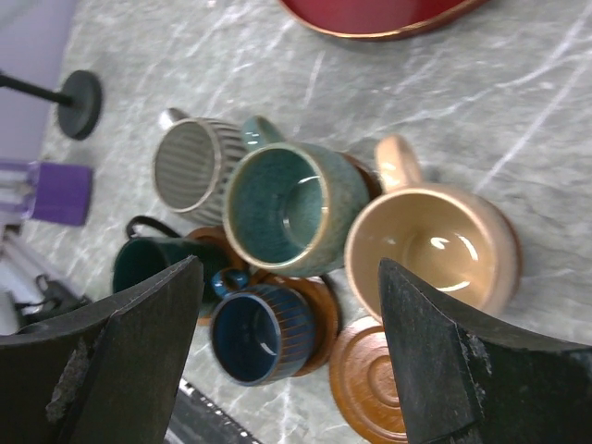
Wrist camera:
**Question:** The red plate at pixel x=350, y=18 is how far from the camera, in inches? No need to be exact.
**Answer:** Approx. 13 inches.

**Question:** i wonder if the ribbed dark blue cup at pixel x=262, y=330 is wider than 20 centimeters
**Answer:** No.

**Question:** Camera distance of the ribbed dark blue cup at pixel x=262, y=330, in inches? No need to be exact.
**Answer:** Approx. 14 inches.

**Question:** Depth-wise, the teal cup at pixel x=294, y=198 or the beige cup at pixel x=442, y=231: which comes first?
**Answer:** The beige cup.

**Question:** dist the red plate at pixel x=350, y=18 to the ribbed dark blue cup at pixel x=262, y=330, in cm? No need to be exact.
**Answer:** Approx. 31 centimeters.

